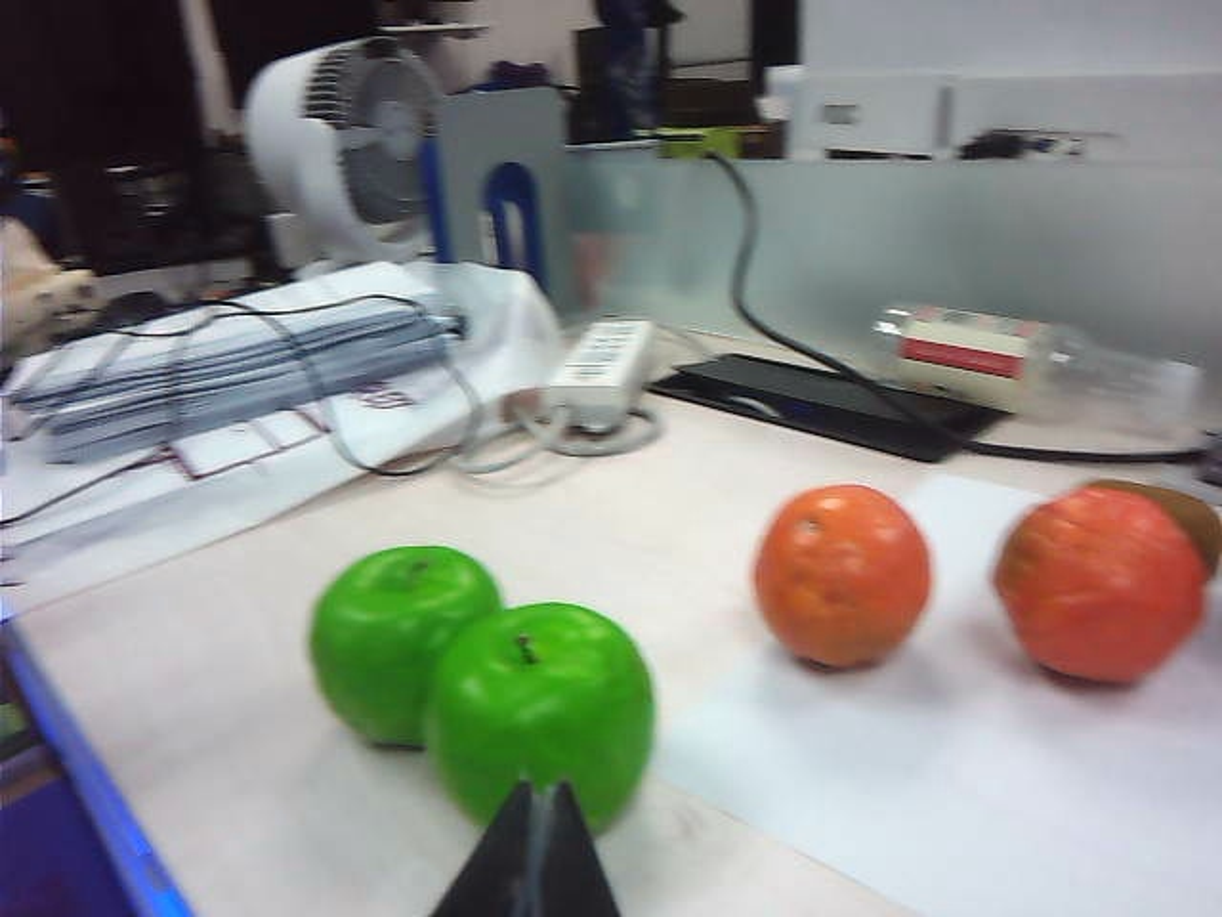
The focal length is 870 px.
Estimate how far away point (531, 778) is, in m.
0.274
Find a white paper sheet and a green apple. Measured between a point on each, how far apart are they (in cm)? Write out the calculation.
White paper sheet: pixel (974, 784), depth ≈ 31.5 cm
Green apple: pixel (392, 612), depth ≈ 33.8 cm
Difference across the image ≈ 22.4 cm
Depth difference = 33.8 − 31.5 = 2.3 cm
Total distance = √(difference across the image² + depth difference²) = √(22.4² + 2.3²) = 22.5 cm
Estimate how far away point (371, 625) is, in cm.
33.6
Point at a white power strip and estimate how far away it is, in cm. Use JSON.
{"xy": [600, 381], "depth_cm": 62.8}
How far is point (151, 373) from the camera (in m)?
0.629
